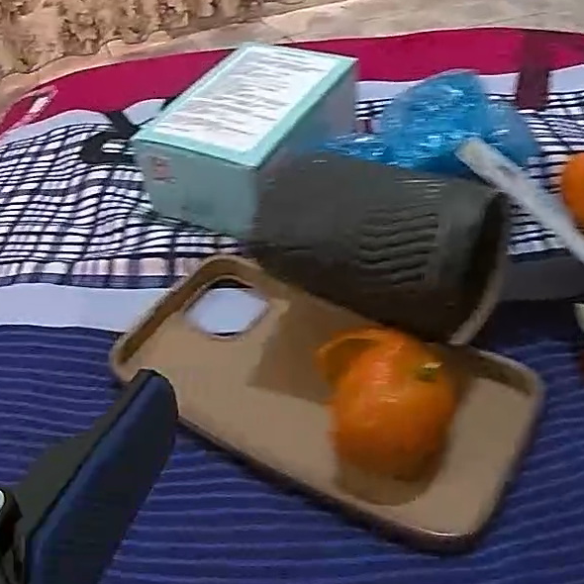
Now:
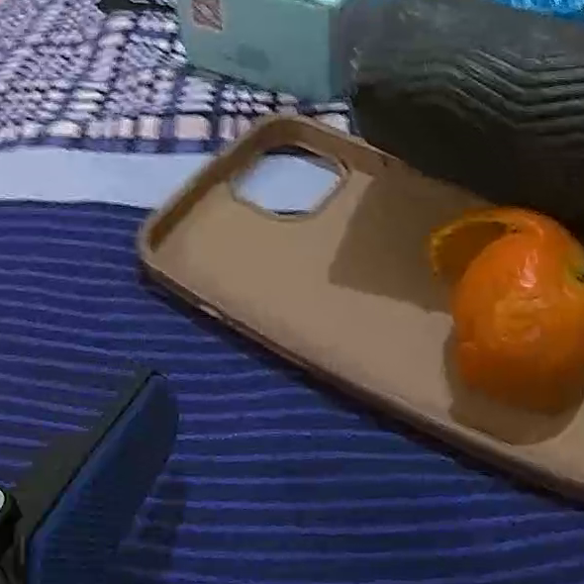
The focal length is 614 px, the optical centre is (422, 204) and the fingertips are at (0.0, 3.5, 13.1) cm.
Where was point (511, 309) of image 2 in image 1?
[367, 404]
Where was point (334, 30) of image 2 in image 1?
[257, 185]
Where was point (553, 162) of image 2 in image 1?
[392, 293]
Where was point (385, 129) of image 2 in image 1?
[280, 273]
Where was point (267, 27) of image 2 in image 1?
[207, 183]
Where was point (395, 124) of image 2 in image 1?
[288, 268]
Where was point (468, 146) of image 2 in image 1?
[337, 283]
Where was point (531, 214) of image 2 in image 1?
[388, 331]
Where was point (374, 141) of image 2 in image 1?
[277, 280]
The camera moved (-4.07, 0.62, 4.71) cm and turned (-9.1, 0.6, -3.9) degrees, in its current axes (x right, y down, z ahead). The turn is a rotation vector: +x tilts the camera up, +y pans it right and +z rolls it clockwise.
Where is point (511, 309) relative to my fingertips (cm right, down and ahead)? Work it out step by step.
In image 1: (367, 404)
Lens distortion: small
With the camera's turn undone = (367, 404) rotated by (9.1, -0.6, 3.9) degrees = (353, 297)
Parallax in x = 353 - 511 = -158 px
Pixels from centre = 353 - 422 = -69 px
Depth = (focal length × move right - pixels from centre × move ahead) / parallax = (614 × (-4.07) - (-69) × 4.71) / (-158) = (-2498.98 - (-324.99)) / (-158) = -2173.99 / (-158) = 13.8 cm
Right of the camera = (x - centre x) × depth / focal length = (511 - 422) × 13.8 / 614 = 2.0 cm
Down from the camera = (y - centre y) × depth / focal length = (309 - 204) × 13.8 / 614 = 2.4 cm
Offset = (right, down, depth) - fingertips = (2.0, 2.4, 13.8) - (0.0, 3.5, 13.1) = (2.0, -1.1, 0.7) cm
Between the fingers? maybe
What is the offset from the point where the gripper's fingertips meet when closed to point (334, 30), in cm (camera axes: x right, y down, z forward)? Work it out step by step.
In image 1: (257, 185)
Lens distortion: small
With the camera's turn undone = (257, 185) rotated by (9.1, -0.6, 3.9) degrees = (252, 74)
Parallax in x = 252 - 334 = -82 px
Pixels from centre = 252 - 422 = -170 px
Depth = (focal length × move right - pixels from centre × move ahead) / parallax = (614 × (-4.07) - (-170) × 4.71) / (-82) = (-2498.98 - (-800.7)) / (-82) = -1698.28 / (-82) = 20.7 cm
Right of the camera ≈ -3.1 cm
Down from the camera ≈ -6.1 cm
Offset = (right, down, depth) - fingertips = (-3.1, -6.1, 20.7) - (0.0, 3.5, 13.1) = (-3.1, -9.6, 7.6) cm
Between the fingers? no
